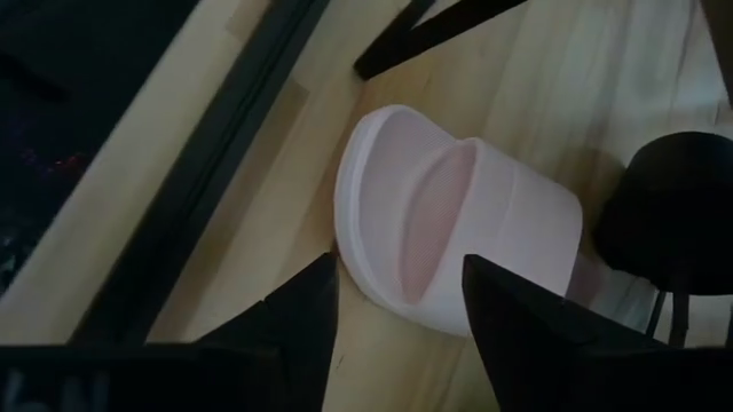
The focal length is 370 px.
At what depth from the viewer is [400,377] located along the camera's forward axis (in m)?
0.209

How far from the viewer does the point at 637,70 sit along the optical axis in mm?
377

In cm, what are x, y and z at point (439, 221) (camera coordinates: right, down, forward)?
(3.4, 0.6, 17.8)

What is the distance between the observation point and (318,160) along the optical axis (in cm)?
18.0

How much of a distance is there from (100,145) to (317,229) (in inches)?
3.63

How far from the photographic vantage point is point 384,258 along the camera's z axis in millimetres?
175

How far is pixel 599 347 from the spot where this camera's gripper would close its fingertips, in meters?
0.059

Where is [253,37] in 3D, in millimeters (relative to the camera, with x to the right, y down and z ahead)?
(-47, -70, 149)

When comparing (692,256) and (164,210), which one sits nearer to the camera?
(164,210)

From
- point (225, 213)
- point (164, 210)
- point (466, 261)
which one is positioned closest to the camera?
point (466, 261)

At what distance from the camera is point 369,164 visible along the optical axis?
0.161m

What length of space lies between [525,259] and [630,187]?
0.682ft

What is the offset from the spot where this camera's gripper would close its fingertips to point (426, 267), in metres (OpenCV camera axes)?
(0.017, 0.008, 0.063)

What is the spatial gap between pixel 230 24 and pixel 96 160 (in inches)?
2.92

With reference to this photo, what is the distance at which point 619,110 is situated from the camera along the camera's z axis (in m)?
0.353

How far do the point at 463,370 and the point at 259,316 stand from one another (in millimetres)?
206

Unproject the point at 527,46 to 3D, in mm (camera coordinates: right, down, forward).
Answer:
(118, -121, 273)

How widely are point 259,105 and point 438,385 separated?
0.188 m

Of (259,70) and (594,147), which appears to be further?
(594,147)

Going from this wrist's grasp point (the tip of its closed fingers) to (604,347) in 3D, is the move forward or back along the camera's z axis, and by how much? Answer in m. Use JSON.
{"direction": "back", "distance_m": 0.053}

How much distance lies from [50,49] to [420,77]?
6.61 inches

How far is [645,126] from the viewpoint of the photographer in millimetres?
388

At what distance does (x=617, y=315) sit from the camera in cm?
35.5

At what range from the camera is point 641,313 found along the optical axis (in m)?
0.381

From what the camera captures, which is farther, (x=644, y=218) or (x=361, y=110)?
(x=644, y=218)

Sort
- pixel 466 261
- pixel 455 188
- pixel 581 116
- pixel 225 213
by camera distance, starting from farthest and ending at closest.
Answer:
pixel 581 116 > pixel 455 188 > pixel 225 213 > pixel 466 261

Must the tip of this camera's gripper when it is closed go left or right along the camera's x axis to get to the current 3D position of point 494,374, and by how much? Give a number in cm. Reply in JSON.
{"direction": "right", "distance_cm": 1.9}
